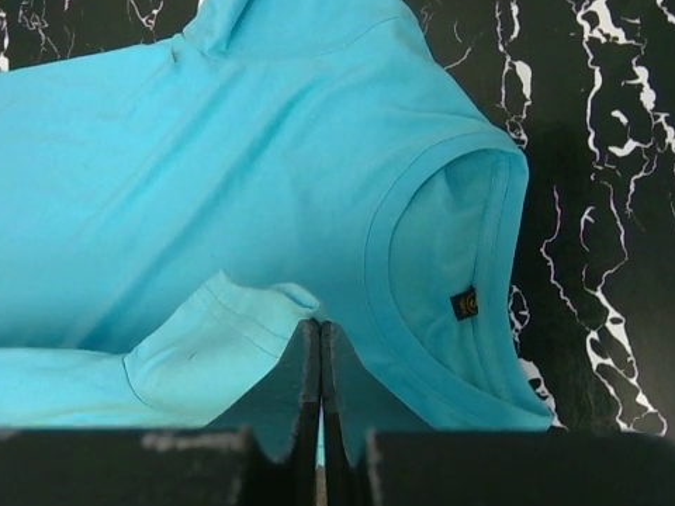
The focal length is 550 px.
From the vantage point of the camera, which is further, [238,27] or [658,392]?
[238,27]

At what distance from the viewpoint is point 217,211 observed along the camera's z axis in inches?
16.01

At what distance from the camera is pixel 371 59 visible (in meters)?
0.38

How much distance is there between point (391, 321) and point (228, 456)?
0.33m

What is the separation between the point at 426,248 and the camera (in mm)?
362

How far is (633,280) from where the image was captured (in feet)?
1.09

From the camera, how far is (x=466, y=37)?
0.38 m

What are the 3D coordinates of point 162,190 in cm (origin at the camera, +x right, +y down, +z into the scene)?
(-13.5, -4.8, 42.1)

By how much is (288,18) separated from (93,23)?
178 mm

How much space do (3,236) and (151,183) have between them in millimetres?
145

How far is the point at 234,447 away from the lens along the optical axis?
0.04 meters

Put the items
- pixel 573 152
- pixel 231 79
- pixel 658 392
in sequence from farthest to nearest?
pixel 231 79 > pixel 573 152 > pixel 658 392

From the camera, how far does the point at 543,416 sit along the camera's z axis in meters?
0.33

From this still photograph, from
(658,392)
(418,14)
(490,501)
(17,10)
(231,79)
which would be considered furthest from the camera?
(17,10)

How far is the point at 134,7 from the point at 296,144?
0.19 metres

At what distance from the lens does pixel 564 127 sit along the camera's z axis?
13.98 inches

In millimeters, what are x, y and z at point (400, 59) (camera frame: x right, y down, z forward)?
(42, -129, 371)

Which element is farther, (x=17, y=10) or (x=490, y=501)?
(x=17, y=10)

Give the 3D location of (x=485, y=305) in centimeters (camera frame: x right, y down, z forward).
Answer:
(9.2, 3.3, 34.3)

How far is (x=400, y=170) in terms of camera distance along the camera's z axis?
0.37 m

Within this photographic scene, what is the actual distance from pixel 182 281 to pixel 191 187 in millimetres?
71

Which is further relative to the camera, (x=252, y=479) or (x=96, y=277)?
(x=96, y=277)

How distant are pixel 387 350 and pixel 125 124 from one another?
0.896 feet
